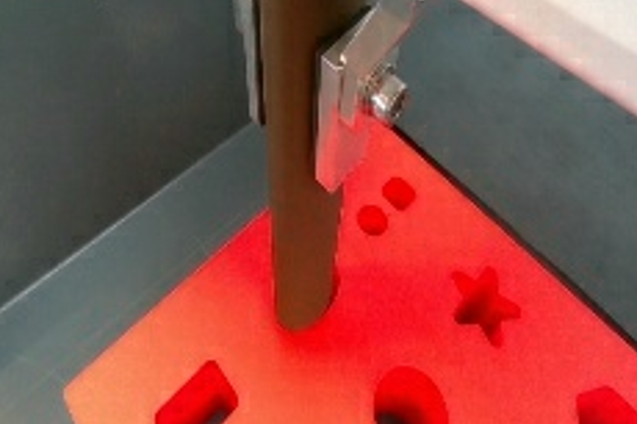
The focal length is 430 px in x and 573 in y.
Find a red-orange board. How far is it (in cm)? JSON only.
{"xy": [510, 422], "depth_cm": 20.2}
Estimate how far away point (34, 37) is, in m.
0.248
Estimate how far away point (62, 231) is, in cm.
29.2
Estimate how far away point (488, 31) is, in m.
0.323
